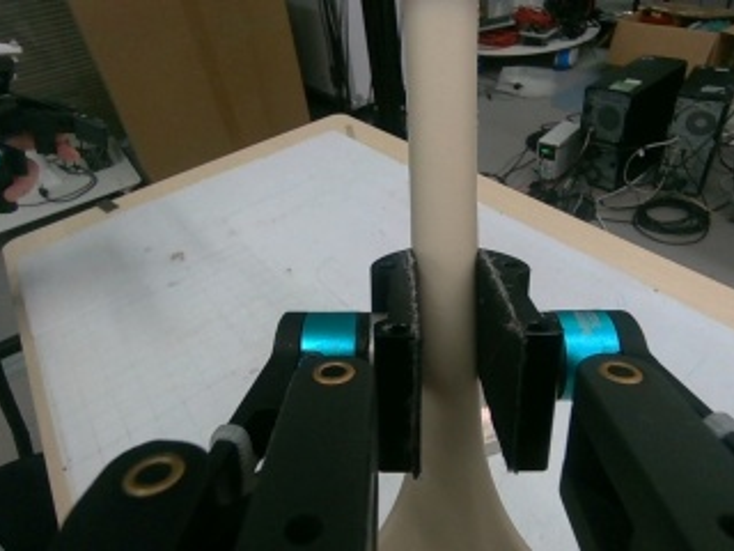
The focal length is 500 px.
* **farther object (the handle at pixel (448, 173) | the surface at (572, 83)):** surface at (572, 83)
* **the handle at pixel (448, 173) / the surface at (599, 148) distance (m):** 1.789
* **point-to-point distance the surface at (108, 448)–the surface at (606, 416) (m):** 0.450
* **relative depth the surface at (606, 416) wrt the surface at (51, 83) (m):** -2.220
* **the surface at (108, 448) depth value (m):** 0.417
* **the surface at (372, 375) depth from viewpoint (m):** 0.066
